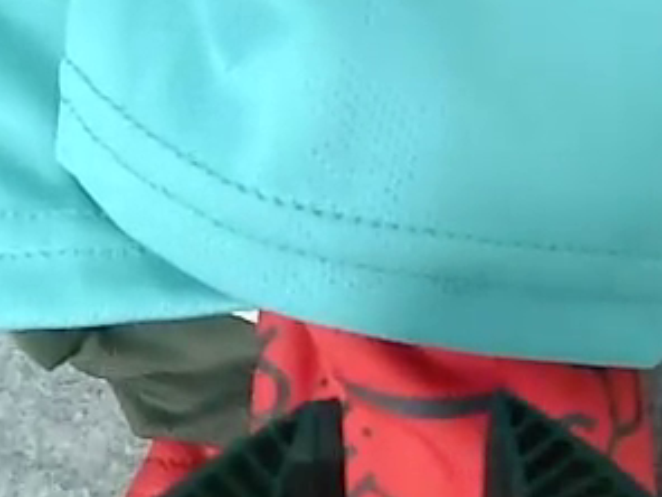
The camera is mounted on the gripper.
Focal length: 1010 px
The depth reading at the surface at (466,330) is 14 cm.
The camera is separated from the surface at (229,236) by 13 cm.
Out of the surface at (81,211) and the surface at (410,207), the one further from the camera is the surface at (81,211).
